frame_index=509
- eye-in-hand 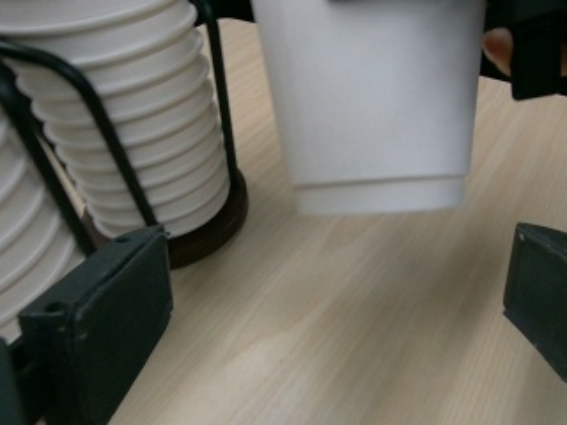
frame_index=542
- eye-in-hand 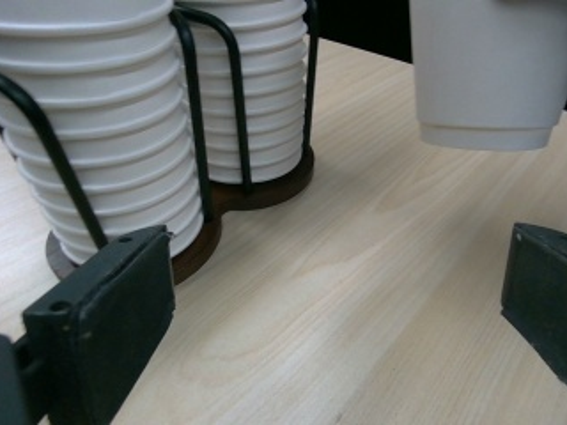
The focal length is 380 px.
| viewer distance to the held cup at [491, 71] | 148 mm |
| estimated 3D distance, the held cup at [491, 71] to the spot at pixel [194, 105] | 143 mm |
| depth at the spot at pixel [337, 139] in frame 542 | 350 mm |
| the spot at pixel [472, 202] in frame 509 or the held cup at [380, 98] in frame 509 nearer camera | the held cup at [380, 98] in frame 509 |
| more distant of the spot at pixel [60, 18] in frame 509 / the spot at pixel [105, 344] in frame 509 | the spot at pixel [60, 18] in frame 509 |
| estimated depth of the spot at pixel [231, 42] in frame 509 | 467 mm |
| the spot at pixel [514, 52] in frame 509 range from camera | 146 mm |
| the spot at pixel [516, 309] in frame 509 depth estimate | 84 mm |
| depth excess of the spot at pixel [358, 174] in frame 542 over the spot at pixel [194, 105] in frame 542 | 102 mm |
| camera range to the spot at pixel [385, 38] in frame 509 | 102 mm |
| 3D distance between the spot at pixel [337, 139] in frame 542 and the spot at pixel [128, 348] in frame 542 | 302 mm |
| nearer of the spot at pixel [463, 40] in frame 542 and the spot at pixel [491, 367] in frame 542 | the spot at pixel [463, 40] in frame 542 |
